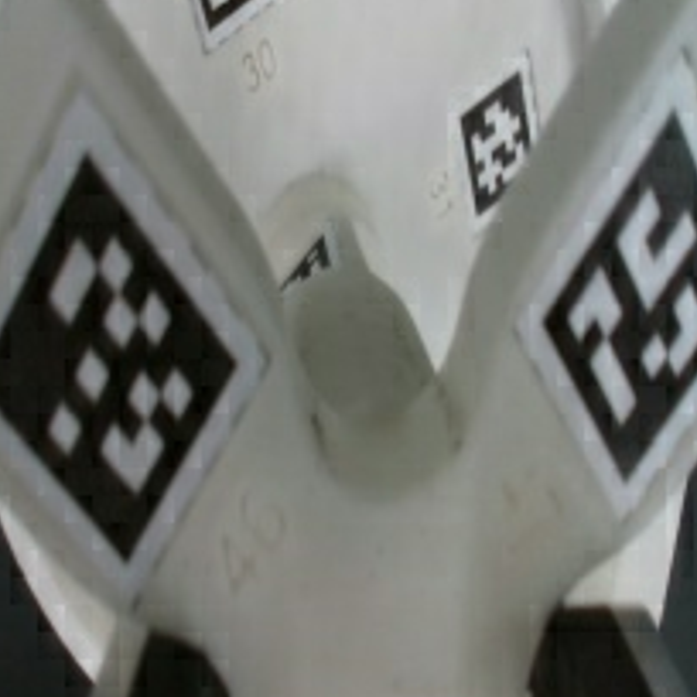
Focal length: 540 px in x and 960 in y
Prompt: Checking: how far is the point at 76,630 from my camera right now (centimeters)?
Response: 17.3

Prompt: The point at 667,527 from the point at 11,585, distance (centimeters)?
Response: 22.4

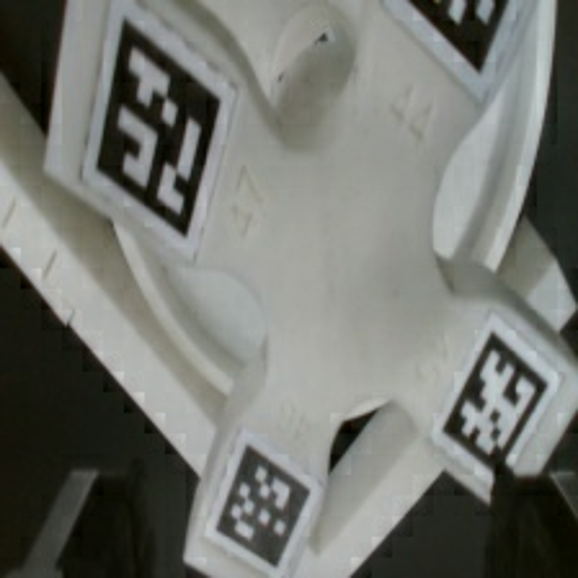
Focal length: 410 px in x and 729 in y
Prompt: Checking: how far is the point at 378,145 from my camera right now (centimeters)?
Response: 8.6

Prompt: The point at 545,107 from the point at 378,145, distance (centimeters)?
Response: 15.4

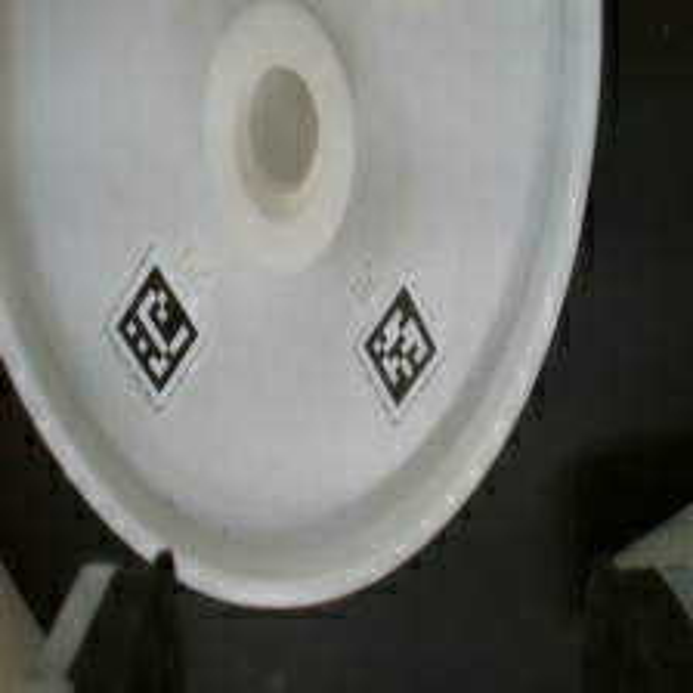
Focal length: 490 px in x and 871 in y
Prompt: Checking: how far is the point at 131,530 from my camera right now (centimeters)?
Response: 17.8

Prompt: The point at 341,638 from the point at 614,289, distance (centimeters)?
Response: 13.8

